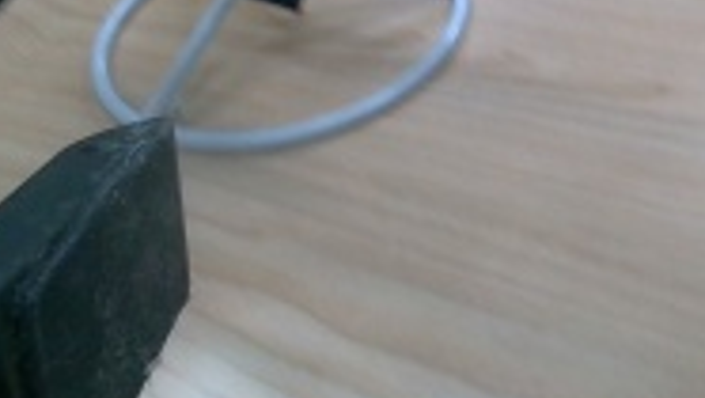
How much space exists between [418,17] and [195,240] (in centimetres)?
11.2

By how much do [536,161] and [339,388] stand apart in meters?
0.084

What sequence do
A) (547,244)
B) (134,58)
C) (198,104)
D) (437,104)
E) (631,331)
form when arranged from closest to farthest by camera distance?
(631,331), (547,244), (437,104), (198,104), (134,58)

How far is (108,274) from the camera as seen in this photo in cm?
8.2

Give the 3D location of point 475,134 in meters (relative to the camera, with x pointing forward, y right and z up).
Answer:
(0.244, 0.037, 0.019)

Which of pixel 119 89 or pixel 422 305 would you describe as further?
pixel 119 89

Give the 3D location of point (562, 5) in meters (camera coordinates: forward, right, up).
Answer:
(0.277, 0.074, 0.067)

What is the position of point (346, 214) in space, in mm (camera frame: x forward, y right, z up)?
(233, -1, -4)

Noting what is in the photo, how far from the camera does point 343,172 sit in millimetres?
244

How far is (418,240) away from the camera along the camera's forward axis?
22.2 cm

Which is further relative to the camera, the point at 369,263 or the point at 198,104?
the point at 198,104

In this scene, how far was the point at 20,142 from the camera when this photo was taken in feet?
0.926

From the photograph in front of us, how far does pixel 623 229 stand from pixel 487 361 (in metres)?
0.052

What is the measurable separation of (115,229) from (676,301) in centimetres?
15.0

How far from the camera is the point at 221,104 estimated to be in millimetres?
276

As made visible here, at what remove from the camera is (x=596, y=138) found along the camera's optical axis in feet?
0.763

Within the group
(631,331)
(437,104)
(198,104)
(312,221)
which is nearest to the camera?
(631,331)

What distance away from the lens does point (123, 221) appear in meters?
0.085

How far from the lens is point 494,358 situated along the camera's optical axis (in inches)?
7.63

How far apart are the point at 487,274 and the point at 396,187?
0.041 meters

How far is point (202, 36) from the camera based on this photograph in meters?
0.272

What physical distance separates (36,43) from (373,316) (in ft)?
0.623

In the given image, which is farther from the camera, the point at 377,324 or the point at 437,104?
the point at 437,104
